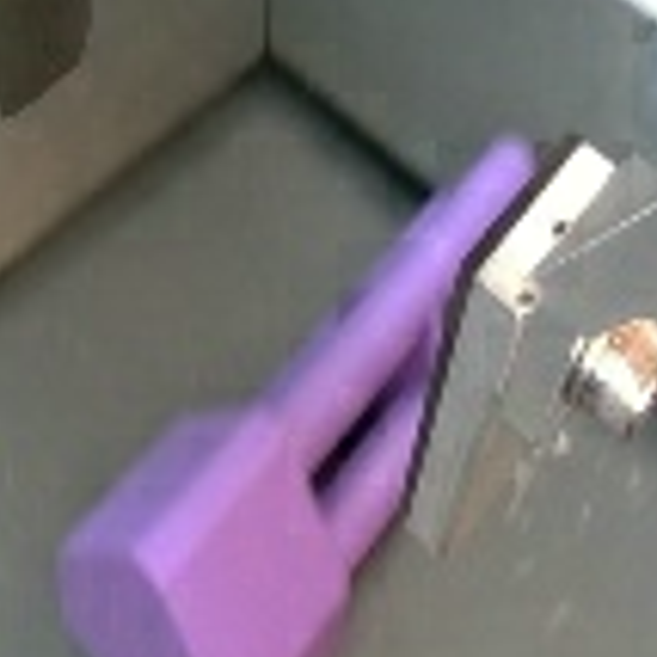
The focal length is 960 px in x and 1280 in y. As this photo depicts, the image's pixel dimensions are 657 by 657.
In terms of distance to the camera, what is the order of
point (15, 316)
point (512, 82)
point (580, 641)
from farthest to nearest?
point (512, 82), point (15, 316), point (580, 641)

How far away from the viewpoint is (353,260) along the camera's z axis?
30.5 cm

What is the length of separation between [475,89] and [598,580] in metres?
0.118

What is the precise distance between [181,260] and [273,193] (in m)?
0.037

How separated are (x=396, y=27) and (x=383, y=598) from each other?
0.473 feet

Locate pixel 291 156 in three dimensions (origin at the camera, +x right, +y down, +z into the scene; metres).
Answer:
(-0.013, -0.042, 0.325)

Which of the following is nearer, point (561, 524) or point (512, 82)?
point (561, 524)

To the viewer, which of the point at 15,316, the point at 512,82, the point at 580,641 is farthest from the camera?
the point at 512,82

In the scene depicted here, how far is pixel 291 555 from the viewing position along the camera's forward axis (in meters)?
0.205

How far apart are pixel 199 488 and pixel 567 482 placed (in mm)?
120

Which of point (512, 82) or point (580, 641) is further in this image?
point (512, 82)

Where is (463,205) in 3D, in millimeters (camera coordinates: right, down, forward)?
(34, -24, 263)

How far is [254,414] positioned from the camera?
0.681ft

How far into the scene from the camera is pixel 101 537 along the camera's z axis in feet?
0.650

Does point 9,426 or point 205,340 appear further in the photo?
point 205,340

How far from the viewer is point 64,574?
0.695ft

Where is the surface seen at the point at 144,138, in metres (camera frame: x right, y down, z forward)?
(-0.059, -0.045, 0.305)

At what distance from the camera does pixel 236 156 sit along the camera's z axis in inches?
12.66

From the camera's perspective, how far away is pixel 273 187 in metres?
0.316

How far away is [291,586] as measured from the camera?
0.204 m

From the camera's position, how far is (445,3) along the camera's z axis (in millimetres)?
315

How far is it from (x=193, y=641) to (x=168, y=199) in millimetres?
147
